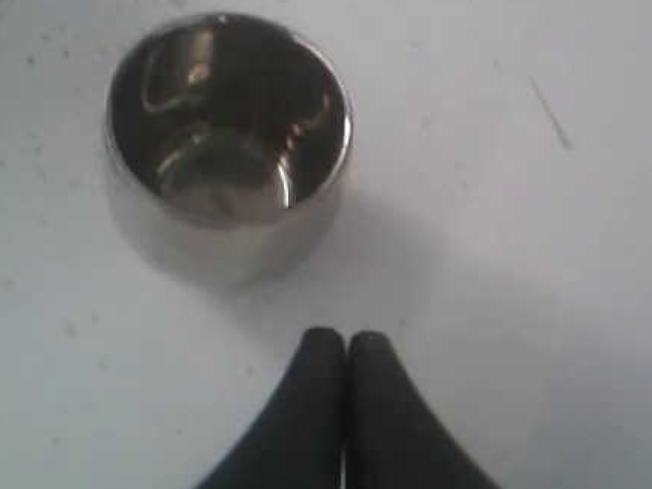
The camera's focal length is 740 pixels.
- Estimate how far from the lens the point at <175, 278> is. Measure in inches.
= 10.9
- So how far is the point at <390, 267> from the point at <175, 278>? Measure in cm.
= 8.2
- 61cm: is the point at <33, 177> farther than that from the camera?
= No.
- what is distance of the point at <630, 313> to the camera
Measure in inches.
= 11.9
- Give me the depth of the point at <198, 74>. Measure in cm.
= 23.7
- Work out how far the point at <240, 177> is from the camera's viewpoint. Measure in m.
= 0.273
